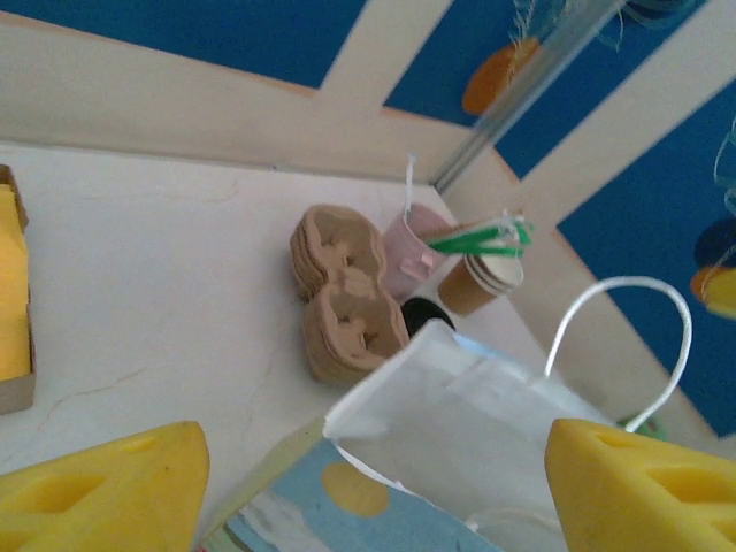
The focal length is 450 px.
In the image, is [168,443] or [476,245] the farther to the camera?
[476,245]

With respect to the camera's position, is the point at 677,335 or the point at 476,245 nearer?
the point at 476,245

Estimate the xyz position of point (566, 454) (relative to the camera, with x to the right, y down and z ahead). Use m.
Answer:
(0.037, 0.034, 0.085)

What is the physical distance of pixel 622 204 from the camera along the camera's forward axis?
0.749m

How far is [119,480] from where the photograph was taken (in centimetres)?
6.8

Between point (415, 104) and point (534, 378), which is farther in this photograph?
point (415, 104)

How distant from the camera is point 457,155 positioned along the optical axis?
0.947 metres

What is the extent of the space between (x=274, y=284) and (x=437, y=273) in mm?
298

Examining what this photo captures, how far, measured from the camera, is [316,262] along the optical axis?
1.628ft

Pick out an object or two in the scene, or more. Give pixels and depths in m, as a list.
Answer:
- coffee (423, 312): 0.627 m

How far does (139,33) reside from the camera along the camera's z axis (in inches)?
18.52

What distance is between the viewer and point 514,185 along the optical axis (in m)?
0.883

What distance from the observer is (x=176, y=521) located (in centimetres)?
8.1

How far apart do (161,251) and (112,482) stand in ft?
1.550

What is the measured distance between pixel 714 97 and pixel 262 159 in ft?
2.217

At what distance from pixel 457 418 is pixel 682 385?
581 millimetres

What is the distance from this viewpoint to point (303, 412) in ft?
1.548

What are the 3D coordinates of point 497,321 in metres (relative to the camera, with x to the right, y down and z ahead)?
(0.220, 0.079, 0.773)
